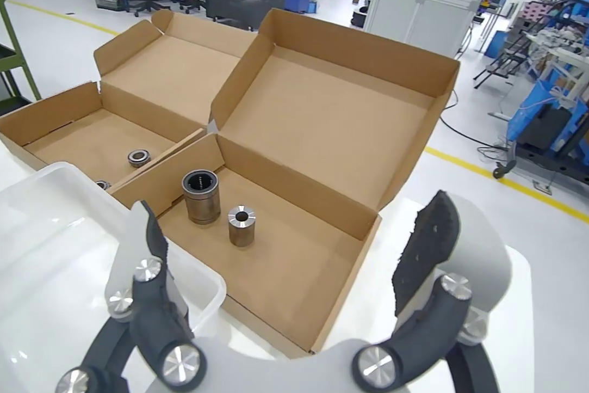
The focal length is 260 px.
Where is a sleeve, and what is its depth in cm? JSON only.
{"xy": [200, 197], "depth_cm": 36.2}
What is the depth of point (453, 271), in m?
0.077
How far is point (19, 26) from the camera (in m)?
2.511
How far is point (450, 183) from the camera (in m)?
1.553
